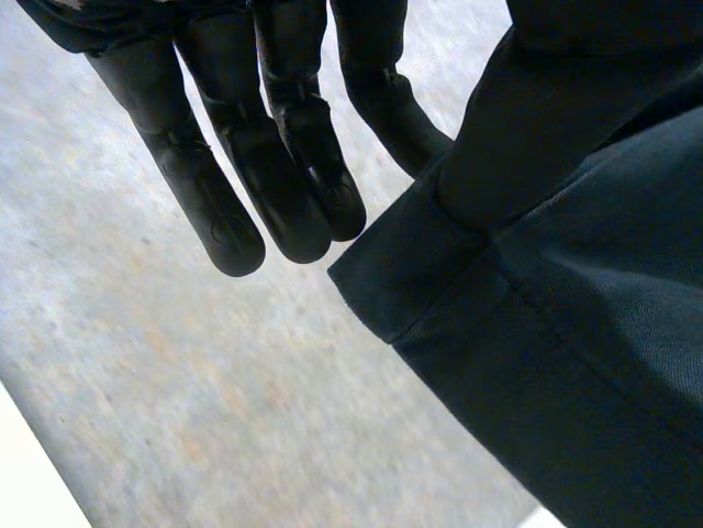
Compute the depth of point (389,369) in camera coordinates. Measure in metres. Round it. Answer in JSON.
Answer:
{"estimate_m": 0.72}
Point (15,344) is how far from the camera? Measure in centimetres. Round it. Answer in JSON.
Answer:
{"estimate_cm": 68}
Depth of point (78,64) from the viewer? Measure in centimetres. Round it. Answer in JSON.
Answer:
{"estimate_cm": 80}
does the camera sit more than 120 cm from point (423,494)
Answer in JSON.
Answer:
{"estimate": false}
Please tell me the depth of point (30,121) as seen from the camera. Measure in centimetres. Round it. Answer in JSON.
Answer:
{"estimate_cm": 77}
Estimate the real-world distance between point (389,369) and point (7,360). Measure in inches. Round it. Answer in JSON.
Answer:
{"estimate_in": 24}
